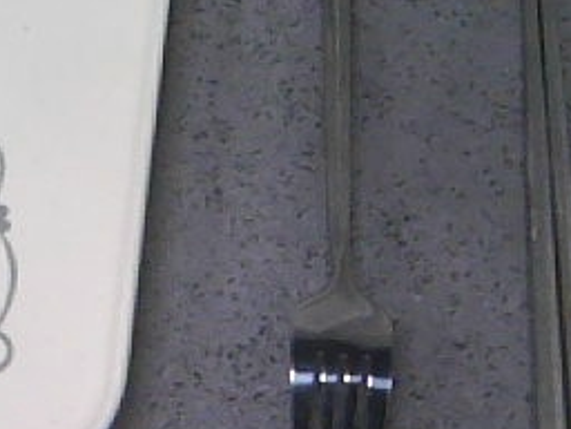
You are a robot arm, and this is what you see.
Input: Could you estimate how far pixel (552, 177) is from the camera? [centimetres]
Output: 30.5 centimetres
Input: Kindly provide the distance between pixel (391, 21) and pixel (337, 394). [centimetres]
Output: 12.1 centimetres
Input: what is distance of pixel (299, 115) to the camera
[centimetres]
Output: 30.8 centimetres
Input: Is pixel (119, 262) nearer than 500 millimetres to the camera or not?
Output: Yes
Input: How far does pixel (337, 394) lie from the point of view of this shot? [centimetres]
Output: 26.3 centimetres
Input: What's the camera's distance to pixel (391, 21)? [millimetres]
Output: 330 millimetres
